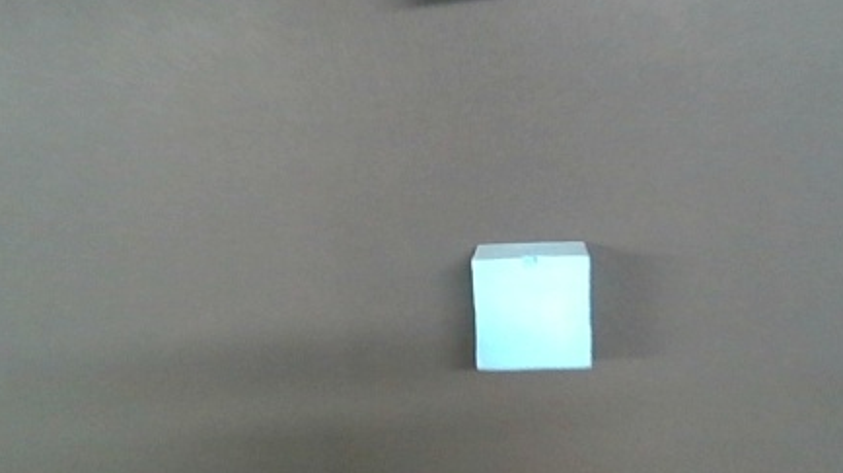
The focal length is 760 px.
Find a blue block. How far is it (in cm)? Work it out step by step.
Pixel: (532, 287)
Endpoints: (475, 308), (588, 304)
Span in pixels = √((588 - 475)² + (308 - 304)²) = 113 px
True span ≈ 5.6 cm
Depth = focal length · true span / span in pixels = 760 · 5.6 / 113 = 37.7 cm
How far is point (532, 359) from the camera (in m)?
0.384
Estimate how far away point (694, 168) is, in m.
0.429
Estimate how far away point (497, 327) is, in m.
0.383
